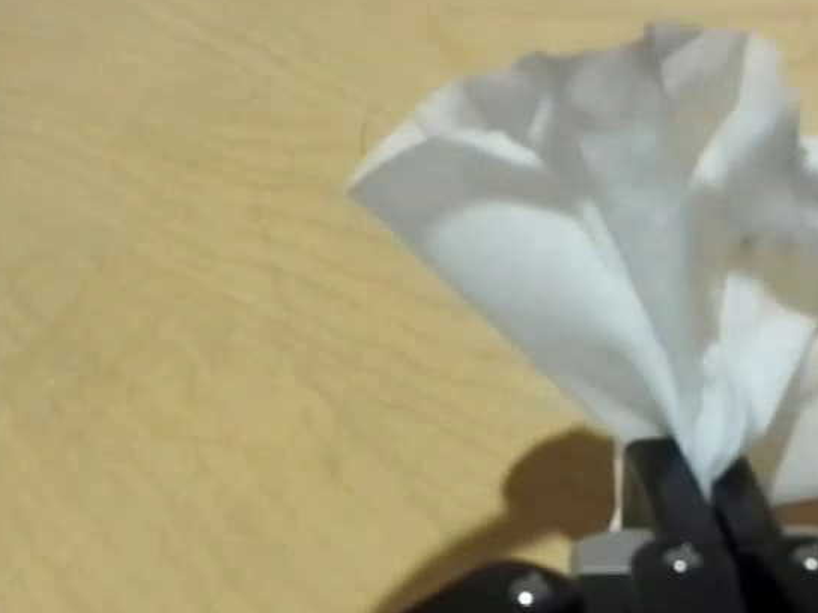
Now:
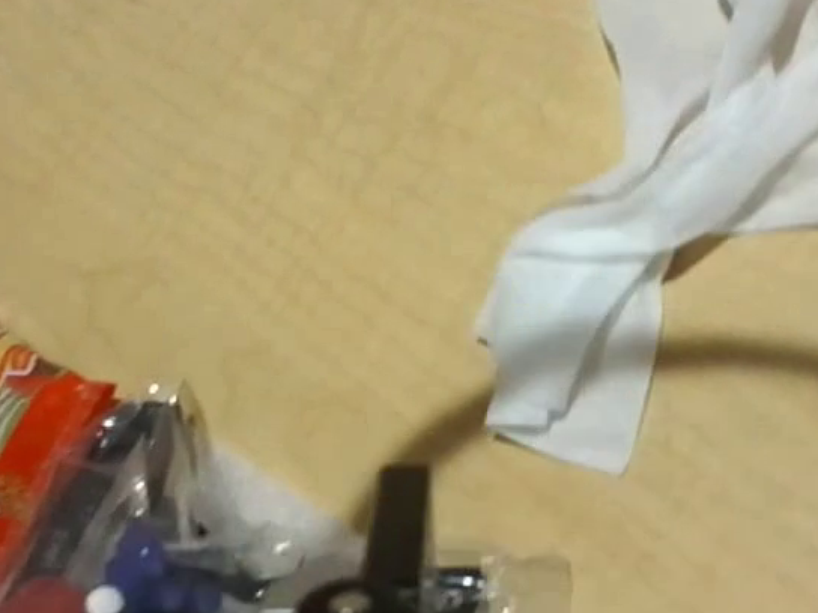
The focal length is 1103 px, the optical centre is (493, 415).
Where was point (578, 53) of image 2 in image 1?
[235, 323]
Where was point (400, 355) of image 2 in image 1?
[21, 592]
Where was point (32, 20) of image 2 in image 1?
out of view
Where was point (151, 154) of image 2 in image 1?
out of view
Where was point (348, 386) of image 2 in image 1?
out of view
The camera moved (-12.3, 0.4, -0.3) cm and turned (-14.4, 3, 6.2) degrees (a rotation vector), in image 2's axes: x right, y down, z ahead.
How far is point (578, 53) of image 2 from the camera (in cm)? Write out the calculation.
Same point in image 1: (235, 323)
Lens distortion: small
Without the rotation = (235, 323) rotated by (14.4, -3, -6.2) degrees = (133, 63)
Disparity in x = 133 − 578 = -445 px
Pixels from centre = 133 − 493 = -360 px
Depth = (focal length × move right − pixels from centre × move ahead) / disparity = (1103 × (-12.3) − (-360) × (-0.3)) / (-445) = (-13566.9 − 108) / (-445) = -13674.9 / (-445) = 30.7 cm
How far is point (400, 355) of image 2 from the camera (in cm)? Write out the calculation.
Same point in image 1: (21, 592)
Lens distortion: small
Without the rotation = (21, 592) rotated by (14.4, -3, -6.2) degrees = (-34, 368)
Disparity in x = -34 − 400 = -434 px
Pixels from centre = -34 − 493 = -527 px
Depth = (focal length × move right − pixels from centre × move ahead) / disparity = (1103 × (-12.3) − (-527) × (-0.3)) / (-434) = (-13566.9 − 158.1) / (-434) = -13725 / (-434) = 31.6 cm
